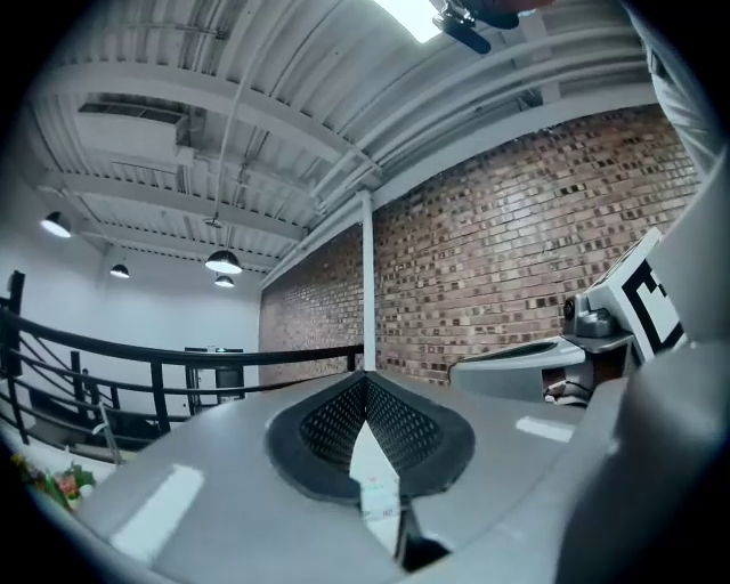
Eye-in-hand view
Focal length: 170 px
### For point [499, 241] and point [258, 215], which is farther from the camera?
point [258, 215]

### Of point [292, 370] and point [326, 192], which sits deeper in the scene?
point [292, 370]

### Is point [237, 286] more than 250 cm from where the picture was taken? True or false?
true

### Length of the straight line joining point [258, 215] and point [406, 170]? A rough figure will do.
roughly 243 cm

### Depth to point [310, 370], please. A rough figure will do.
roughly 235 cm

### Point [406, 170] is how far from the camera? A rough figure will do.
roughly 154 cm

